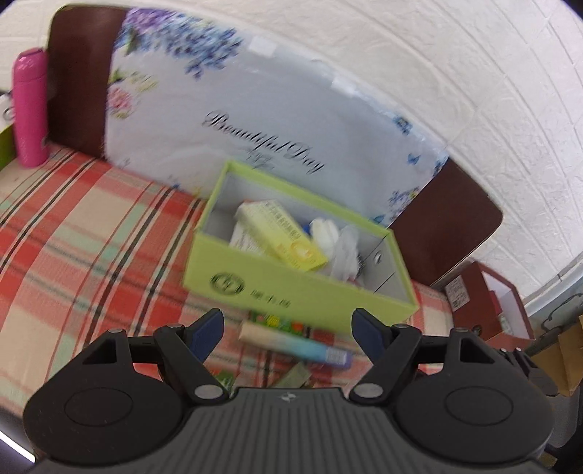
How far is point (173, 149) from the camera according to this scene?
0.350m

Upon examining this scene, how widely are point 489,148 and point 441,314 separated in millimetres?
344

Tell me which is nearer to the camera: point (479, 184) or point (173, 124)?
point (173, 124)

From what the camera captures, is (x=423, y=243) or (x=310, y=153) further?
(x=423, y=243)

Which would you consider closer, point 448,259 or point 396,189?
point 396,189

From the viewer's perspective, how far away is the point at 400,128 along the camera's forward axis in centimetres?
30.7

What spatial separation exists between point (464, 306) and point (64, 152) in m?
0.838

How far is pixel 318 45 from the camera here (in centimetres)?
25.7

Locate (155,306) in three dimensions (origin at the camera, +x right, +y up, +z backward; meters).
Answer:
(-0.150, -0.068, -0.277)

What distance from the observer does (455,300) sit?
0.516 m

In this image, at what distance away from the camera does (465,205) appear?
38.5cm

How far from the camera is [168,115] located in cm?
30.6

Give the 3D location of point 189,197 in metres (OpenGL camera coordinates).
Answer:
(-0.154, 0.076, -0.399)

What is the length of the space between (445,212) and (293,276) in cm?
30.8

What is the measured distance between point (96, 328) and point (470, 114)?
0.549 m

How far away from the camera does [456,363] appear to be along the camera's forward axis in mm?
60

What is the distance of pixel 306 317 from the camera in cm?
31.6

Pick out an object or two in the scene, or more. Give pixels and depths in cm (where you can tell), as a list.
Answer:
- beige-and-blue tube (295, 343): 29.0 cm
- red-brown box (488, 303): 42.9 cm
- pink bottle (29, 106)
- yellow medicine carton (288, 237): 33.9 cm
- lime-green open box (292, 292): 27.9 cm
- colourful packet (277, 321): 31.4 cm
